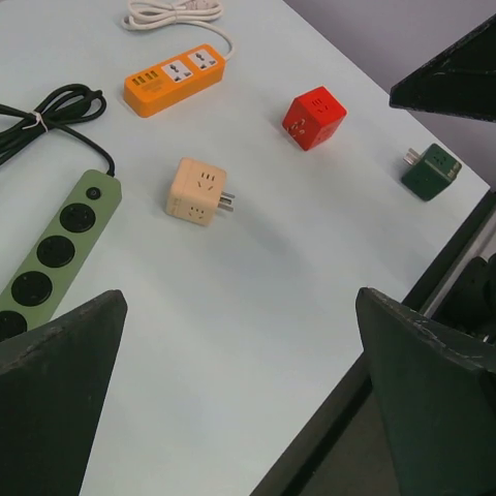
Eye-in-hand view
- Are both of these false from the camera's view: 'the beige cube plug adapter is left of the gripper' and 'the gripper is right of the beige cube plug adapter'?
- No
- If the camera image were flipped horizontally, on which side of the beige cube plug adapter would the green power strip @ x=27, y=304 appear, left or right?
- Right
- Because of the green power strip, which side of the frame is the risky lane, right or left?
- Left
